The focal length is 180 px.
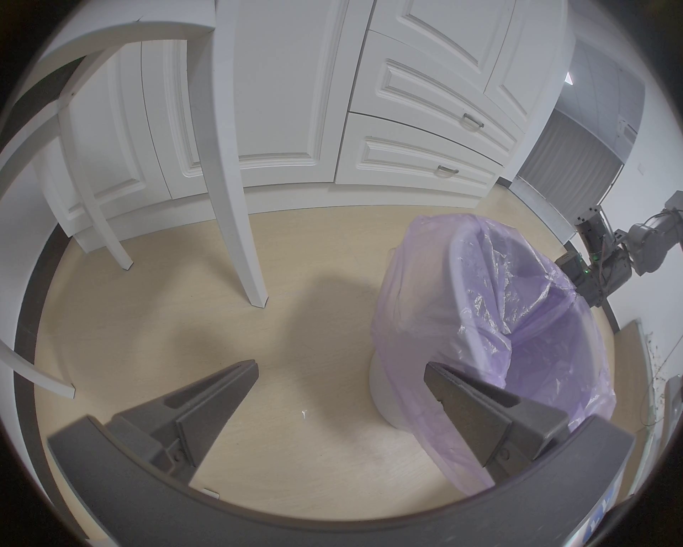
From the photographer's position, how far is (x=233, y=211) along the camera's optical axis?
0.506ft

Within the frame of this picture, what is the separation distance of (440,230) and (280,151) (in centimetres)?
37.8

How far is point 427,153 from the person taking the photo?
45.7cm

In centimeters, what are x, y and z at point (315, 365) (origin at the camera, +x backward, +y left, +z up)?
(-26.9, 4.0, -14.2)

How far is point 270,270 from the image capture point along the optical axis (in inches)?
14.16

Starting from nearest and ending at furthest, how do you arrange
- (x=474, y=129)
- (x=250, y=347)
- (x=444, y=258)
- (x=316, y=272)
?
(x=444, y=258), (x=250, y=347), (x=316, y=272), (x=474, y=129)

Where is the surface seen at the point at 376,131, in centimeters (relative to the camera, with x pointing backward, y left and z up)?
(-37.0, -8.4, 34.0)

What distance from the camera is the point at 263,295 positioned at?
289mm

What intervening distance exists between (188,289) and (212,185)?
27.4cm

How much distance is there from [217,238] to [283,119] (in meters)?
0.298

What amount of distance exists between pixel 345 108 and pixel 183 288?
49.4 cm

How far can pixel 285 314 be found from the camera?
310 millimetres

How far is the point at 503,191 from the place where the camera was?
1410 millimetres

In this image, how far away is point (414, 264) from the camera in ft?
0.414

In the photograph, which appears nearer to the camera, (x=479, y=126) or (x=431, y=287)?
(x=431, y=287)

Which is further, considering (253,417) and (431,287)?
(253,417)

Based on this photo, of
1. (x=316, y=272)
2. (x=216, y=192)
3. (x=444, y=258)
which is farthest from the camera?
(x=316, y=272)

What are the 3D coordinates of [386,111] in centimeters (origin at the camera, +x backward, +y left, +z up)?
(-33.2, -10.6, 37.5)

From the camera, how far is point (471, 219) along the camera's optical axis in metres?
0.137

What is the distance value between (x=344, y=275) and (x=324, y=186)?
0.252 m

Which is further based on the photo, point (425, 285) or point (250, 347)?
point (250, 347)

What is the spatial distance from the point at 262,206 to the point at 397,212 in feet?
1.374

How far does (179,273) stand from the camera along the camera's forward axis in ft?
1.011
